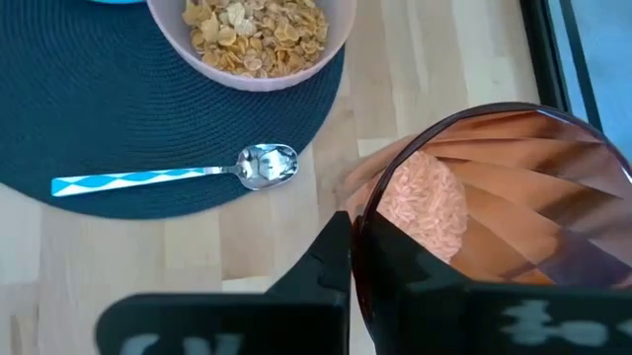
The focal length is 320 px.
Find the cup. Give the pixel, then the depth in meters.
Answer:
[494,208], 0.153 meters

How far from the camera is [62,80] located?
0.917 feet

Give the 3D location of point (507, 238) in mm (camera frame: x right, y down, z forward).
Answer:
(91, 29, 150)

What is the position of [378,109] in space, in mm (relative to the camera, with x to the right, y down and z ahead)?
(68, -72, 340)

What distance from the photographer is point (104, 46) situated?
0.292 m

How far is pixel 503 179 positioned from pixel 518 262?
1.51 inches

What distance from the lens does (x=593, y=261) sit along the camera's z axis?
5.15 inches

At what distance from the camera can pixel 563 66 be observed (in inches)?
15.17

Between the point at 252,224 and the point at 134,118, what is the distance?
5.59 inches

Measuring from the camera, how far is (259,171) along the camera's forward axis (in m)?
0.281

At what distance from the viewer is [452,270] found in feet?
0.215

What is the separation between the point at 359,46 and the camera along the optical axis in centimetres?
34.8

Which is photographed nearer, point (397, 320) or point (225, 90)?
point (397, 320)

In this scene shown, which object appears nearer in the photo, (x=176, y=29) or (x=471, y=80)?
(x=176, y=29)

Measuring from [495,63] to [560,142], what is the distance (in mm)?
304

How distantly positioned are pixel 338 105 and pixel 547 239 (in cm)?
22.9

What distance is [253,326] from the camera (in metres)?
0.036

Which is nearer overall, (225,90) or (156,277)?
(156,277)
